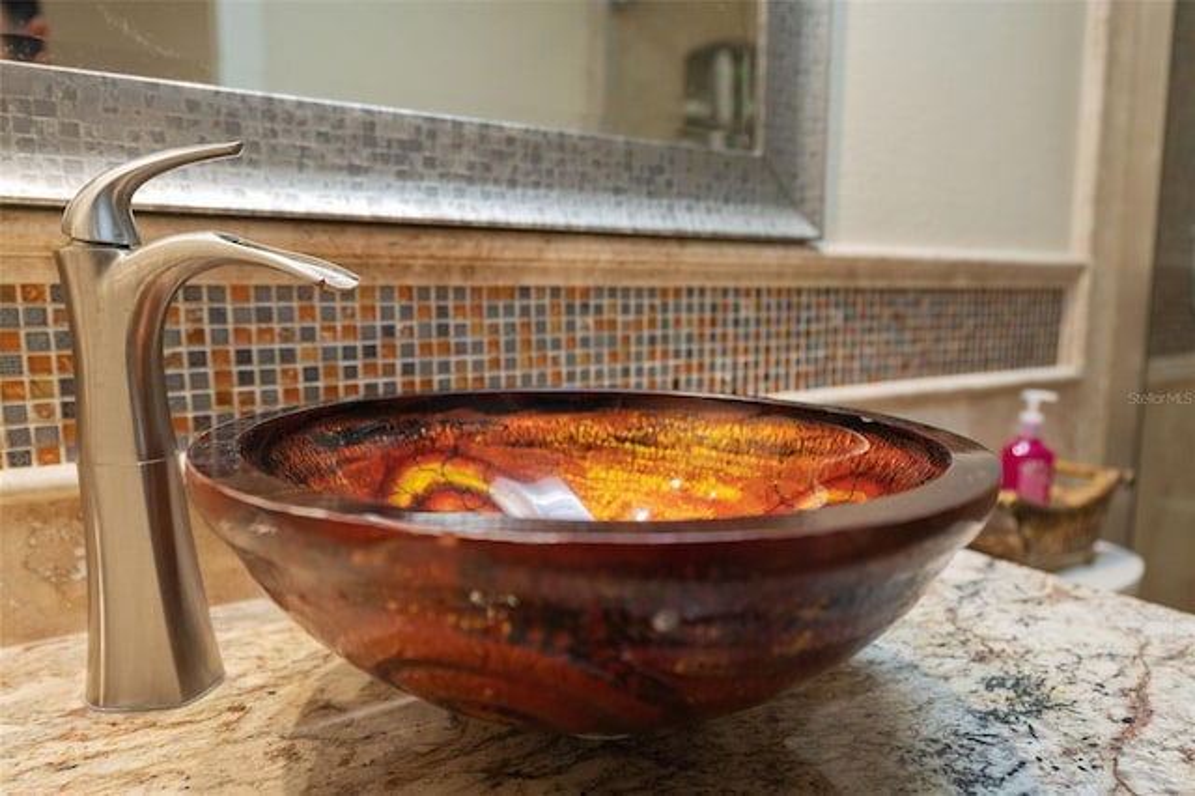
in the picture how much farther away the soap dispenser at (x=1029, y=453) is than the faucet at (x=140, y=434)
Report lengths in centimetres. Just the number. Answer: 65.1
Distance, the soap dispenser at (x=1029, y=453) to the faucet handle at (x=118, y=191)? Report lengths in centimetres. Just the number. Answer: 106.5
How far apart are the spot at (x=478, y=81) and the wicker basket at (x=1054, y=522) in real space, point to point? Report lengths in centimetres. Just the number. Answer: 83.2
